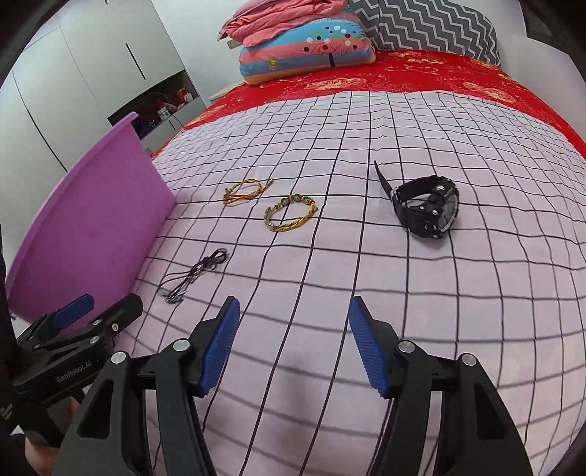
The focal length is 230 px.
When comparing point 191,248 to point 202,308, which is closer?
point 202,308

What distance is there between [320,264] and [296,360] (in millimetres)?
92

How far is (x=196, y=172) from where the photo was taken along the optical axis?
0.415 m

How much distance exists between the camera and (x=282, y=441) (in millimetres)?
126

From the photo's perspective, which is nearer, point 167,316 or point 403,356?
point 403,356

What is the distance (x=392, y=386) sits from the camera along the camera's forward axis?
0.194 feet

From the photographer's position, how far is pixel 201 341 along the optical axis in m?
0.080

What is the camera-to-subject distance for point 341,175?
0.280m

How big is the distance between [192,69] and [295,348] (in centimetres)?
256.9

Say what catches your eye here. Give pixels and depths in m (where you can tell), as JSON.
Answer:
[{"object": "necklace", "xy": [193, 272]}, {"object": "watch", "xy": [427, 206], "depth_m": 0.168}, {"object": "bracelets", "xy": [291, 215]}]

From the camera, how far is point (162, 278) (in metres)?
0.263

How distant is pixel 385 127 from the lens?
1.100ft

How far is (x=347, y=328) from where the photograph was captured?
169mm

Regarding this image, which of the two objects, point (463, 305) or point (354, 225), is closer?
point (463, 305)

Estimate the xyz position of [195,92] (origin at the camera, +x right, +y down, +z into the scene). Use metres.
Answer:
(-1.043, -1.668, 1.779)

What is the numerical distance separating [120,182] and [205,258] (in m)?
0.177

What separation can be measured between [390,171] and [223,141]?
40.2cm

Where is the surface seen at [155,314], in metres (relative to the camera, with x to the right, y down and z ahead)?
(-0.171, 0.080, 0.232)
